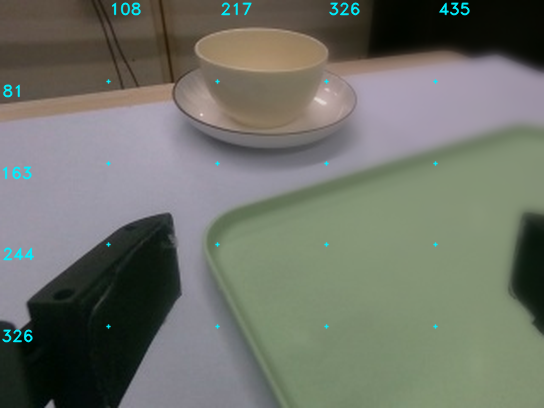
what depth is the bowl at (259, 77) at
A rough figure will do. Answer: 12in
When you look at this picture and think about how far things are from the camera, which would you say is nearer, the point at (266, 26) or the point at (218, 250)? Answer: The point at (218, 250)
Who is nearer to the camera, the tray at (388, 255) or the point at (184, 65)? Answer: The tray at (388, 255)
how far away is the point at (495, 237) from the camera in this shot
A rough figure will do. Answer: 10in
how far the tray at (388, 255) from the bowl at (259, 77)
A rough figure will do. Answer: 7in
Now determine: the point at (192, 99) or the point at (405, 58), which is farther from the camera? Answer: The point at (405, 58)
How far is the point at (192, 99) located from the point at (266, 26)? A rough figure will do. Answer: 49in
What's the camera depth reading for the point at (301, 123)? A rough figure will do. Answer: 14in
